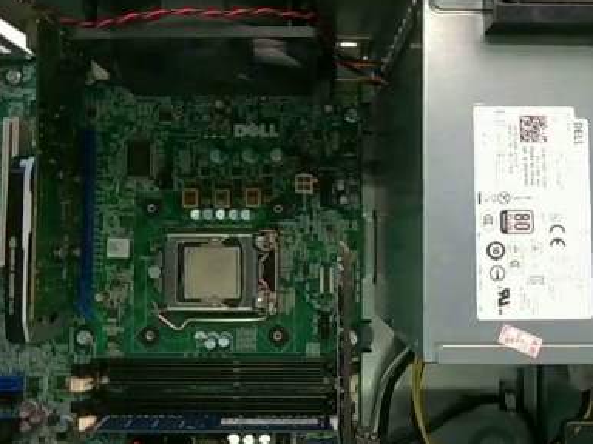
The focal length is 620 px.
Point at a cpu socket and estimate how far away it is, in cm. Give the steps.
Location: (212, 272)
Endpoints: (164, 272), (275, 272)
Span in the image = 275 - 164 = 111 px
True span ~ 6.4 cm
Depth = focal length * true span / span in the image = 620 * 6.4 / 111 = 35.7 cm
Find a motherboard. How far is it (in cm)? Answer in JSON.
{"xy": [155, 279], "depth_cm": 35.7}
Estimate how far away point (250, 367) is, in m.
0.352
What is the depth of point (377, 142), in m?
0.355
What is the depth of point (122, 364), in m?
0.352
